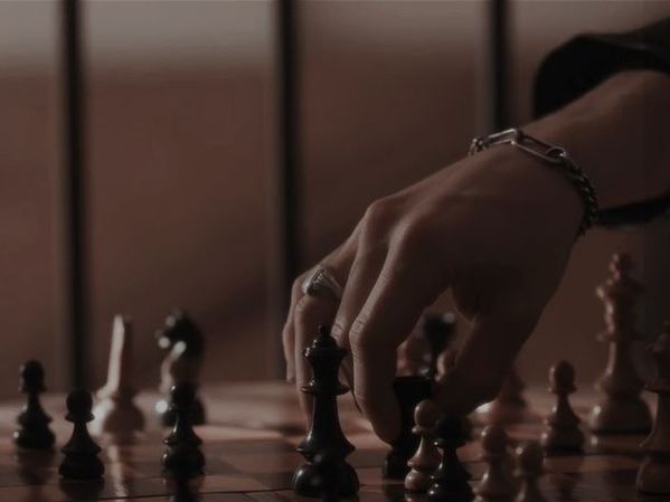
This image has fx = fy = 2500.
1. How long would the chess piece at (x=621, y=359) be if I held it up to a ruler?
Around 3.8 inches long.
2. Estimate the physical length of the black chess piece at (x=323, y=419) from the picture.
It's 3.0 inches long.
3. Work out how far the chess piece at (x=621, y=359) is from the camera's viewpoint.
It's 52.8 inches away.
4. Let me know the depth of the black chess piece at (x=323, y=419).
The black chess piece at (x=323, y=419) sits about 44.5 inches away.
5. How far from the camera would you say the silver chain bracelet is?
It's about 47.2 inches away.
